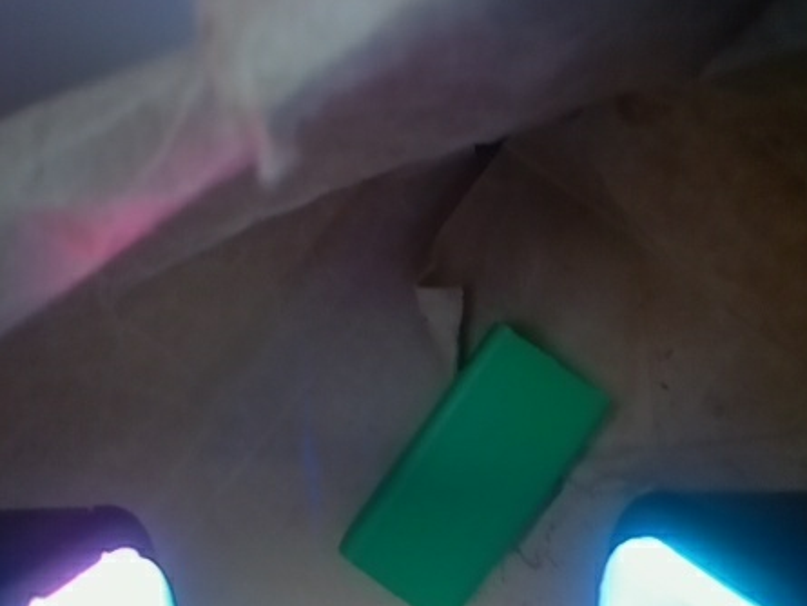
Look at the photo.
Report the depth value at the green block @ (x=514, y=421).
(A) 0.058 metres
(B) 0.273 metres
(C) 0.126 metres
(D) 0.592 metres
C

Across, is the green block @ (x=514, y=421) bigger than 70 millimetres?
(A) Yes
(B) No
B

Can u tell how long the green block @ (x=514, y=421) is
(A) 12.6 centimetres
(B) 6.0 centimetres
B

